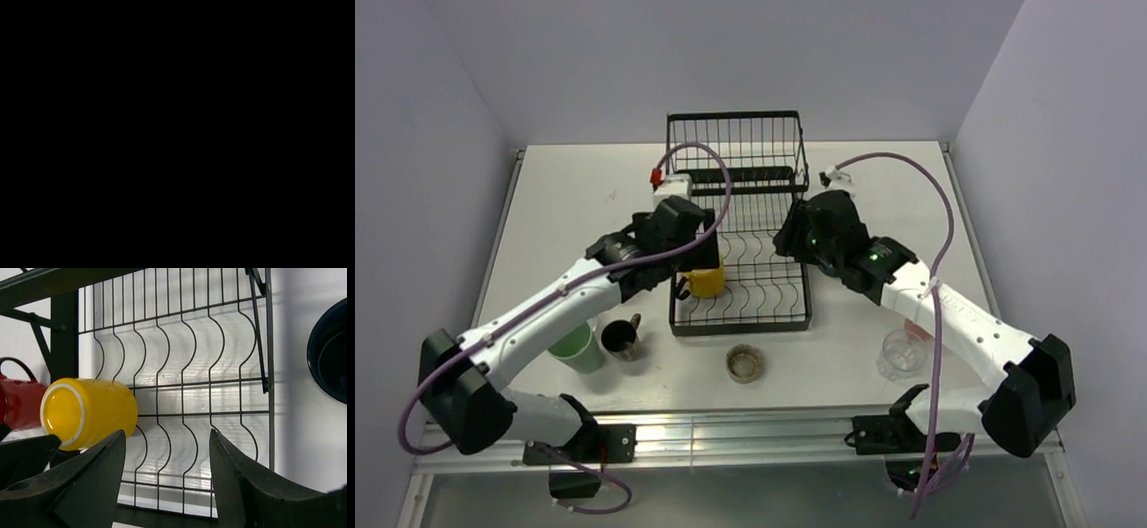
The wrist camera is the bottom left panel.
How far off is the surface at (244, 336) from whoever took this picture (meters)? 0.324
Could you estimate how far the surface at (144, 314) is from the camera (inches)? 15.3
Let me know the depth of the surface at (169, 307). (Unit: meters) 0.370
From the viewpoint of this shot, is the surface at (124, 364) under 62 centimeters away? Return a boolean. true
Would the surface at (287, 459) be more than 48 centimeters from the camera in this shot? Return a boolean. false
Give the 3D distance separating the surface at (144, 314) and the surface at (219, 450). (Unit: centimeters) 31.4
